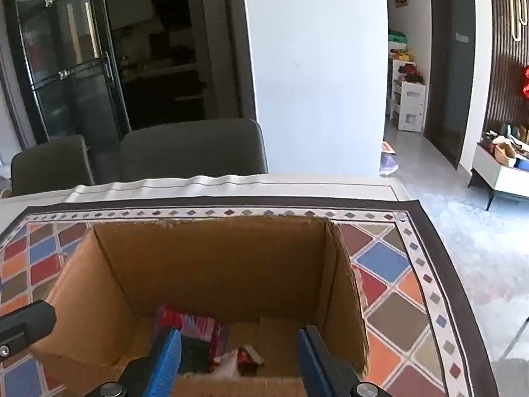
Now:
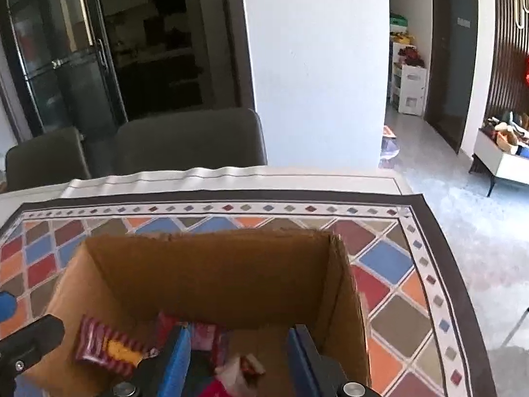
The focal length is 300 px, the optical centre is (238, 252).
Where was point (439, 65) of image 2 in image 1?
[439, 81]
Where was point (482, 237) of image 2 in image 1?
[481, 250]
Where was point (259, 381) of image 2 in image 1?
[258, 371]
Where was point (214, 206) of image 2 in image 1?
[216, 211]
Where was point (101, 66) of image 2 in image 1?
[107, 78]
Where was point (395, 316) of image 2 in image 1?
[393, 312]
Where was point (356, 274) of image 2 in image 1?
[354, 272]
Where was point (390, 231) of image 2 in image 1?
[387, 234]
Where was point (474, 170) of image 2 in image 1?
[473, 184]
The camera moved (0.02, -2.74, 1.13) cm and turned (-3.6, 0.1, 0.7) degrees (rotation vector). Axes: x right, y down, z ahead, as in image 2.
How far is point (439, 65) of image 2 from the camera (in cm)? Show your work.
In image 1: (439, 81)
Lens distortion: too large to triangulate
Depth by eye ≈ 213.3 cm
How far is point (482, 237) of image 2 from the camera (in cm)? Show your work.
In image 1: (481, 250)
Lens distortion: too large to triangulate
Depth by eye ≈ 134.2 cm
